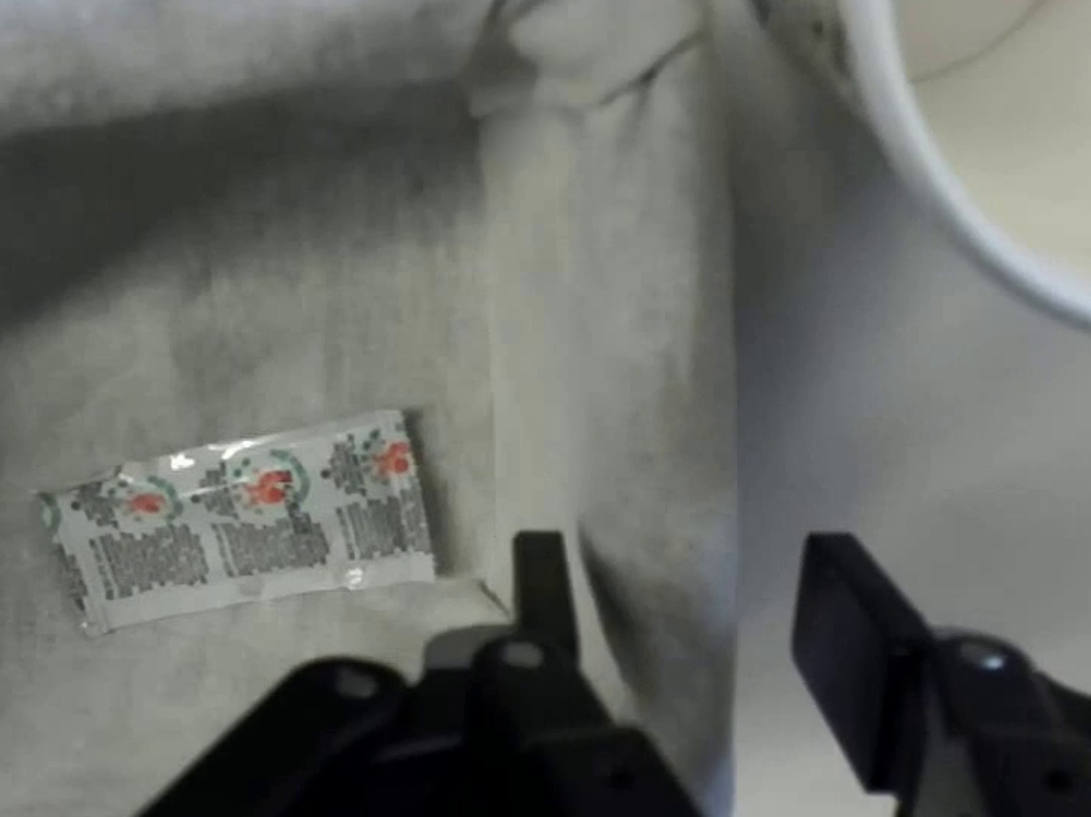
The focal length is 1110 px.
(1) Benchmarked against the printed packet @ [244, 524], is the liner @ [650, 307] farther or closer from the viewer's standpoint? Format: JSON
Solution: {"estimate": "closer"}
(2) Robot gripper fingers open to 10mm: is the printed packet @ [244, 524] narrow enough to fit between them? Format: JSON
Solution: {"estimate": false}
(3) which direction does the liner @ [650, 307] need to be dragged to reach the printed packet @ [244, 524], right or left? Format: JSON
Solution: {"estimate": "left"}
